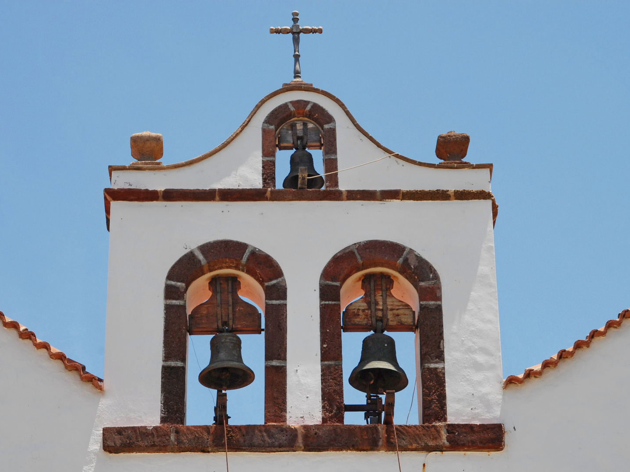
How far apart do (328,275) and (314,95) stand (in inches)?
82.3

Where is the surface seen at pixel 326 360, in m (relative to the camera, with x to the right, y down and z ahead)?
(0.10, 1.12, 13.45)

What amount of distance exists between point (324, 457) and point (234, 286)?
6.72ft

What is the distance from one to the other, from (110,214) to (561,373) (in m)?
4.45

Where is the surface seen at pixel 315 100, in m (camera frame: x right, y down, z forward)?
(0.00, -1.35, 14.93)

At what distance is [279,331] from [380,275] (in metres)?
1.21

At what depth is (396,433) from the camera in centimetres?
1298

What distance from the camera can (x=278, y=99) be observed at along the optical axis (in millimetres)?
14904

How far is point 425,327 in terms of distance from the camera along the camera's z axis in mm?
13658

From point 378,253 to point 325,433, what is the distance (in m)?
1.91

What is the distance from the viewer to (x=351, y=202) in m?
14.2

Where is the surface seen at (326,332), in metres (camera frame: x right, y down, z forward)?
(0.11, 0.88, 13.60)

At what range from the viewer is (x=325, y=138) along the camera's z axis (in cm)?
1472

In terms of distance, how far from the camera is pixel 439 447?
12995 mm

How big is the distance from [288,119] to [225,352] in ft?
8.72

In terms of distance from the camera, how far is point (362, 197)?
14.2 metres

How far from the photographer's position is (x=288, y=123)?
49.2 ft

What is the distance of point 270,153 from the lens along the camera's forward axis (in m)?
14.6
